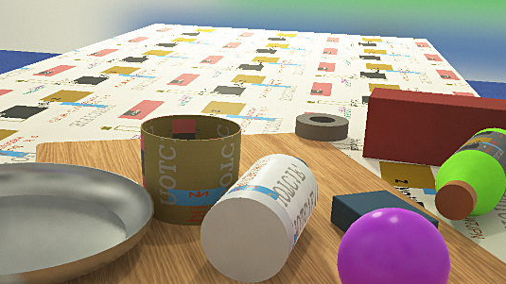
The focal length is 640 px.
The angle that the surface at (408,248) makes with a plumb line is 40°.
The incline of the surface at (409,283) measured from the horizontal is 85°.
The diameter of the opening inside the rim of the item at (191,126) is 80 millimeters.
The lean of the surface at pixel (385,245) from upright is 40°.
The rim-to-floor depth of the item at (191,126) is 70 millimeters.
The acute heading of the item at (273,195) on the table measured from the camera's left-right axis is 74°.
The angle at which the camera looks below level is 16°.
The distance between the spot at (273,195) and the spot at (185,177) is 98 millimeters.
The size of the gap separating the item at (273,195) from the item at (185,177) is 9 millimeters.
